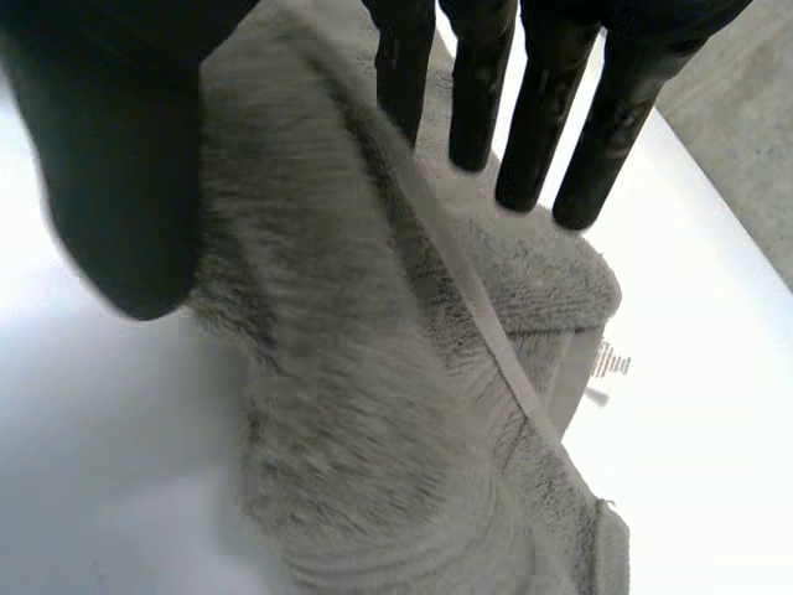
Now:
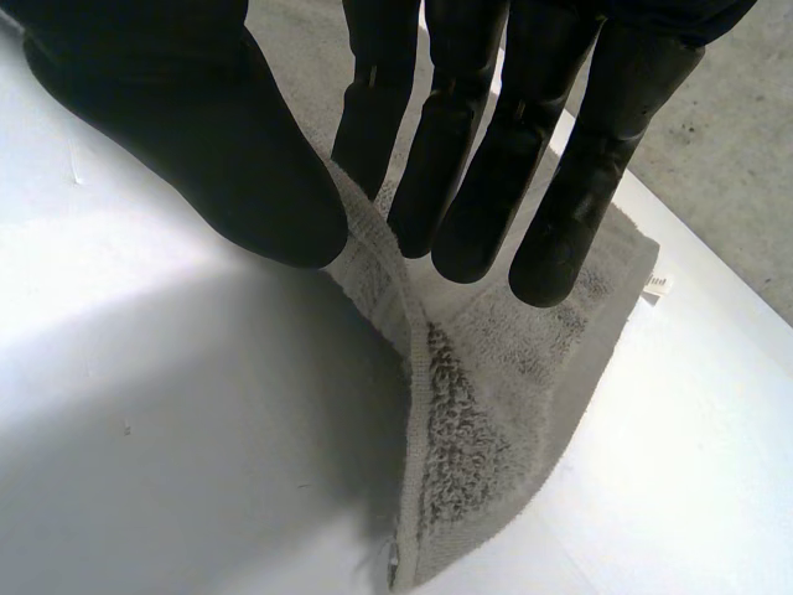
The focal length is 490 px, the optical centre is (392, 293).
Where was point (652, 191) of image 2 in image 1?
[774, 267]
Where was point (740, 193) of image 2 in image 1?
out of view
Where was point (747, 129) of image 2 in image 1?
out of view
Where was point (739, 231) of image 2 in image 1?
out of view
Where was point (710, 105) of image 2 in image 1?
out of view
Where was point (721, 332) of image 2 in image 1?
out of view
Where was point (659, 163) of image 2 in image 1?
[790, 240]
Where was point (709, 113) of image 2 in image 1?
out of view
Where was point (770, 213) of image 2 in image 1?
out of view
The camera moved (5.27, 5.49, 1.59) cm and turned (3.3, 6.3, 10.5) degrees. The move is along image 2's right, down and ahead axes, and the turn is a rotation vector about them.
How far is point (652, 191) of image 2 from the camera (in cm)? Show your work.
Same point in image 1: (774, 267)
Lens distortion: small
Without the rotation = (774, 267) rotated by (-3.3, -6.3, -10.5) degrees = (685, 237)
Shift in y = 237 − 191 = 46 px
Pixels from centre = 237 − 293 = -56 px
Depth = (focal length × move down − pixels from centre × move ahead) ÷ shift = (490 × 5.49 − (-56) × 1.59) ÷ 46 = (2690.1 − (-89.04)) ÷ 46 = 2779.14 ÷ 46 = 60.4 cm
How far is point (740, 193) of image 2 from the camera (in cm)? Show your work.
Same point in image 1: out of view, so can't triangulate
Estimated depth ≈ 55.1 cm
